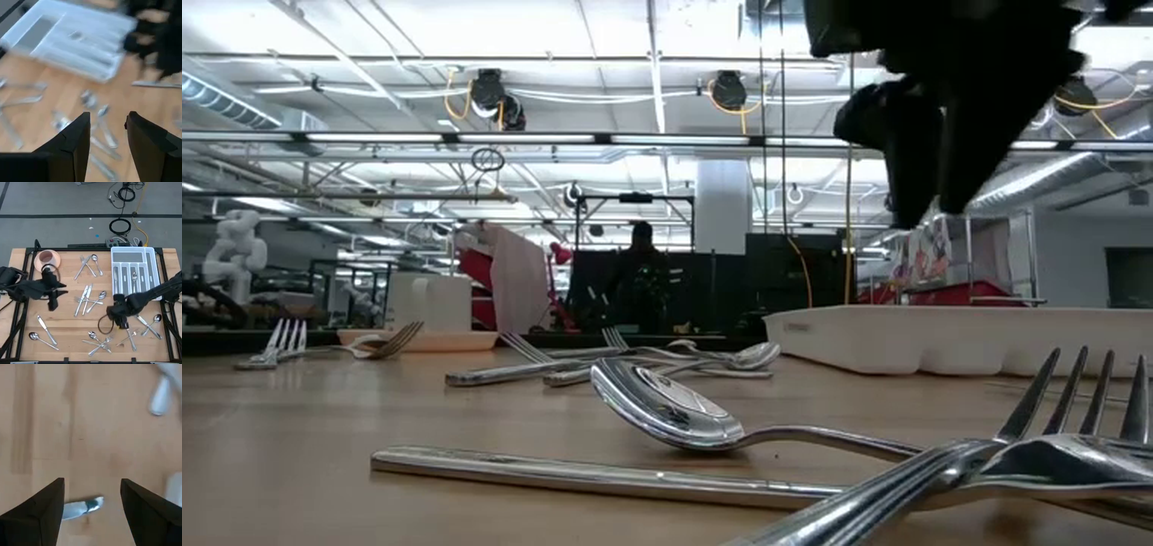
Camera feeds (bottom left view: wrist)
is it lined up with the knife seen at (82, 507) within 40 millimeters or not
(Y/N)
N
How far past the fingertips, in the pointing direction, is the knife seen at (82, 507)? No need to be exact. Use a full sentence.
Along the tool axis, the knife seen at (82, 507) sits beyond the tool tip by 70 millimeters.
